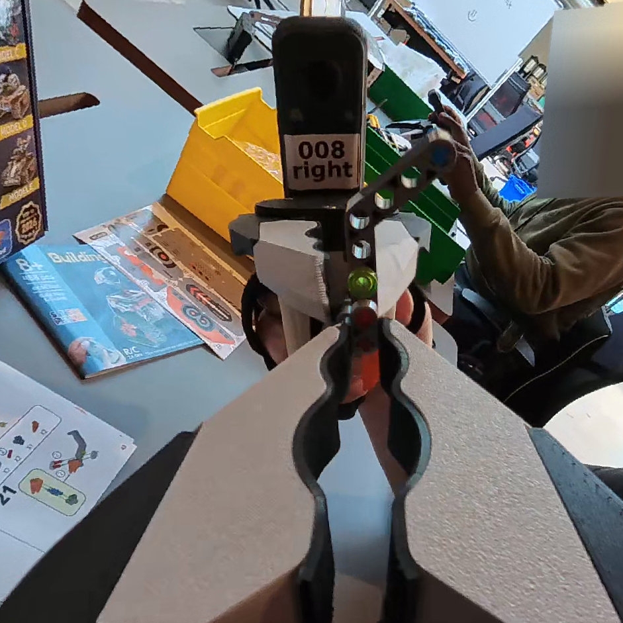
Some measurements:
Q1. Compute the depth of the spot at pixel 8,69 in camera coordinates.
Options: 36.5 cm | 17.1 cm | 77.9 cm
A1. 36.5 cm

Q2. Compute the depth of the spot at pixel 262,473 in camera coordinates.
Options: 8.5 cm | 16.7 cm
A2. 8.5 cm

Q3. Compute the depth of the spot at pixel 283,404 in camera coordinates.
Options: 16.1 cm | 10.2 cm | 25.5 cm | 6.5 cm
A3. 10.2 cm

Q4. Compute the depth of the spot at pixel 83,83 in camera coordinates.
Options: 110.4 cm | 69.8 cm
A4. 69.8 cm

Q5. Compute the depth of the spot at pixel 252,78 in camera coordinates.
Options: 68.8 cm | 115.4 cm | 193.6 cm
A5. 115.4 cm

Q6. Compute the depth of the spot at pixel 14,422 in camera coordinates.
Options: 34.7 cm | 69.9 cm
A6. 34.7 cm

